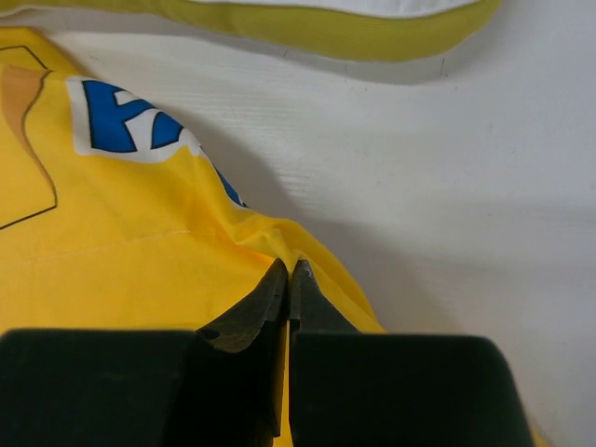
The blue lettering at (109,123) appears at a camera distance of 22.0 cm.
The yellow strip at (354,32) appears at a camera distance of 20.5 cm.
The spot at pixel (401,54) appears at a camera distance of 21.9 cm.
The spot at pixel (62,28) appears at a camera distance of 29.0 cm.
